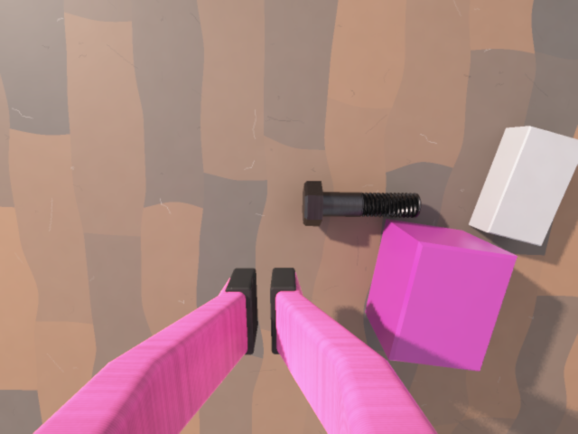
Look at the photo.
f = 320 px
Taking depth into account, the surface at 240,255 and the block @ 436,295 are 9.2cm apart.
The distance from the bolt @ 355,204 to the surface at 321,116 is 4.5cm.
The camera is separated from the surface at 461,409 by 18.6cm.
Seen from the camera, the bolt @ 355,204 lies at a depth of 14.3cm.
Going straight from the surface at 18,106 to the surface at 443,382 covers 26.1cm.
